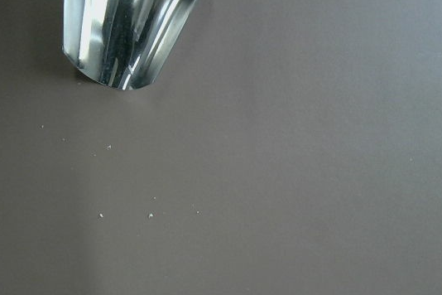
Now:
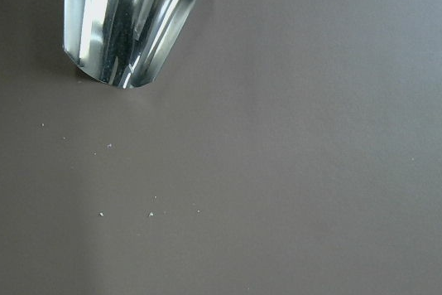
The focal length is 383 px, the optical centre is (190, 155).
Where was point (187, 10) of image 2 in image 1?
[187, 11]
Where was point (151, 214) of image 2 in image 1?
[150, 215]
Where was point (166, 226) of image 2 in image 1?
[166, 227]
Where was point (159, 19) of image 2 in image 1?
[158, 20]
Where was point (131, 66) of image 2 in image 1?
[130, 68]
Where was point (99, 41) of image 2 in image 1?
[99, 42]
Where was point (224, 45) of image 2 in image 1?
[224, 46]
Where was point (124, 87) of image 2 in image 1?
[124, 88]
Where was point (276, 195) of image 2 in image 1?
[275, 196]
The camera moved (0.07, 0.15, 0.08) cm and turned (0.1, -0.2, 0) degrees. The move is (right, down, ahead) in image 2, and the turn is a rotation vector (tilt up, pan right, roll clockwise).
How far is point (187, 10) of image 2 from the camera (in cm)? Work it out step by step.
Match in image 1: (187, 11)
Lens distortion: small
Corrected for the turn = (187, 11) rotated by (-0.1, 0.2, 0) degrees = (188, 12)
Parallax in y = 12 - 10 = 2 px, too small to triangulate
Depth by eye ≈ 26.8 cm
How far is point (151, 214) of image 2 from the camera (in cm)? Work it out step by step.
Match in image 1: (150, 215)
Lens distortion: small
Corrected for the turn = (150, 215) rotated by (-0.1, 0.2, 0) degrees = (151, 216)
Parallax in y = 216 - 214 = 2 px, too small to triangulate
Depth by eye ≈ 30.8 cm
